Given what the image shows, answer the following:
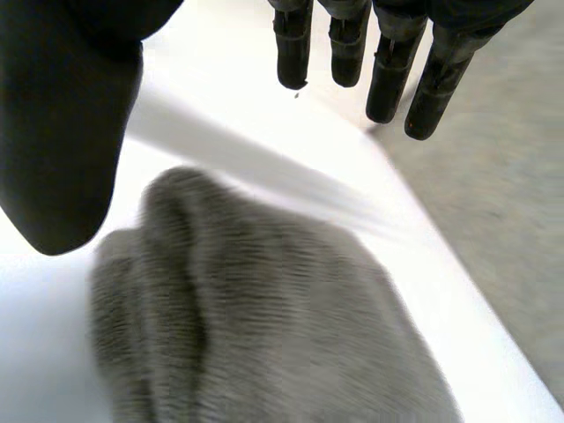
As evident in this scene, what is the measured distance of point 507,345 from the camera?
54.0 cm

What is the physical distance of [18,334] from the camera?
0.185 m

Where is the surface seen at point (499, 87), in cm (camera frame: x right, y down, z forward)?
(43.3, -23.8, 67.6)

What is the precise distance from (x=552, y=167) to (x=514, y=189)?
0.065 metres

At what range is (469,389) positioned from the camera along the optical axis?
0.427 meters

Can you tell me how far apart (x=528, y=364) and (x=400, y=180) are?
0.402 metres

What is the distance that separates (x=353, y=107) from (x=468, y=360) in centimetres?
56.9

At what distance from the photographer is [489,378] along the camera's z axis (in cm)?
46.3

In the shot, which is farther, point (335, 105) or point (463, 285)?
point (335, 105)

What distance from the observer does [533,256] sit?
0.568m

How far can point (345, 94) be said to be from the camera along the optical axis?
0.782 metres

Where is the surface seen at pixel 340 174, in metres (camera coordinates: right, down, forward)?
(0.110, -0.060, 0.618)

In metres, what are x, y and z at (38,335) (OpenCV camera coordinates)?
(-0.133, 0.070, 0.190)

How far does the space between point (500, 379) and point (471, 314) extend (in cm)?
10.1

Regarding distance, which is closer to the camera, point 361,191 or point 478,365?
point 478,365

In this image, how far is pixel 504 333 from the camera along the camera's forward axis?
56.0cm

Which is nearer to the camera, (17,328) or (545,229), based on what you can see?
(17,328)

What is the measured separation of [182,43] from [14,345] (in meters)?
0.571

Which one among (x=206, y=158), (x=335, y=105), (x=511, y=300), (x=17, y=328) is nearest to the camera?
(x=17, y=328)

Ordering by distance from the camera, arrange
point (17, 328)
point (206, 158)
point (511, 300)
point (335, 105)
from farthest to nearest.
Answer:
point (335, 105) > point (511, 300) > point (206, 158) > point (17, 328)

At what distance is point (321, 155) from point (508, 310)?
1.349ft

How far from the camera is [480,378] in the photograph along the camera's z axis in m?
0.453

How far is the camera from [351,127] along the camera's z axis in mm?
813
